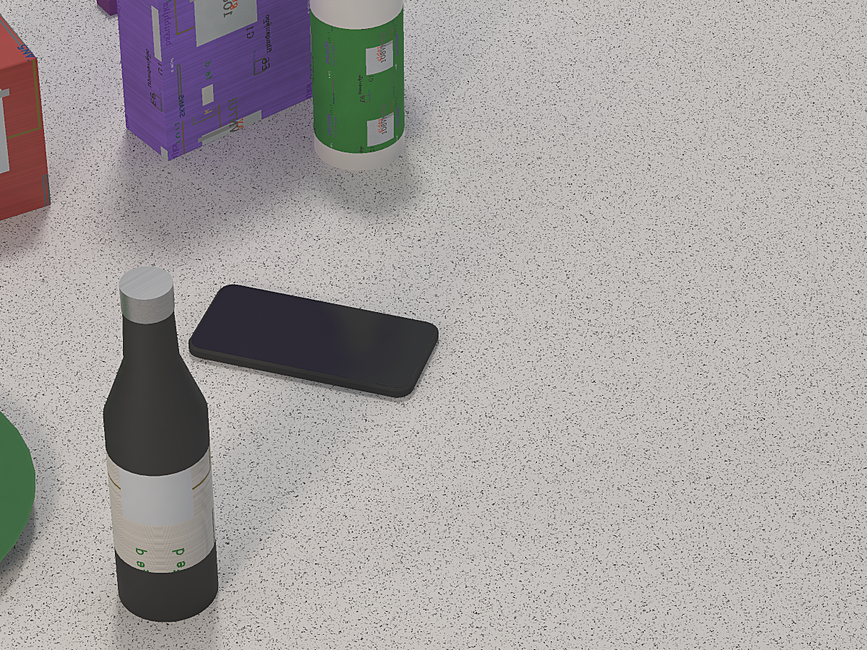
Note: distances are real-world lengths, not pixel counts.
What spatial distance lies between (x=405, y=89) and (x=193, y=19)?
0.19 meters

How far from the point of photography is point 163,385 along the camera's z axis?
180.7 centimetres

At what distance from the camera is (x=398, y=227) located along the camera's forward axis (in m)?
2.21

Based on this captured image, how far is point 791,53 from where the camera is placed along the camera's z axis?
2.37 meters

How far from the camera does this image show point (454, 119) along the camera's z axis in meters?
2.31

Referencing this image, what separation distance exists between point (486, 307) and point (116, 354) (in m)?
0.25

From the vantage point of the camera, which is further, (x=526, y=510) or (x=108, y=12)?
(x=108, y=12)

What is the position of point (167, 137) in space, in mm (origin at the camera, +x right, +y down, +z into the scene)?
(-186, -131, 2252)

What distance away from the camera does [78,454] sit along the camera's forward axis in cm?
202.1

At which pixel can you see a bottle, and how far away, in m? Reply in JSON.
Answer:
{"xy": [159, 462], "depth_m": 1.825}

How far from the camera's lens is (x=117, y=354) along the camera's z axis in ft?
6.89

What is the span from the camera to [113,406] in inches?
71.78

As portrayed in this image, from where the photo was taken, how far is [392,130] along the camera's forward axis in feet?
7.38

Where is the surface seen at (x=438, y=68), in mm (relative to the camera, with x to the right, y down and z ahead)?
(4, -187, 2355)

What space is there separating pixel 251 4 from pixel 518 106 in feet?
0.70

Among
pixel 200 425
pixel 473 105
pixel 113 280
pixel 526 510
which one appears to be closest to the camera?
pixel 200 425

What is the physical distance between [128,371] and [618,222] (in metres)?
0.51

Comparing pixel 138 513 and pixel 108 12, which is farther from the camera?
pixel 108 12
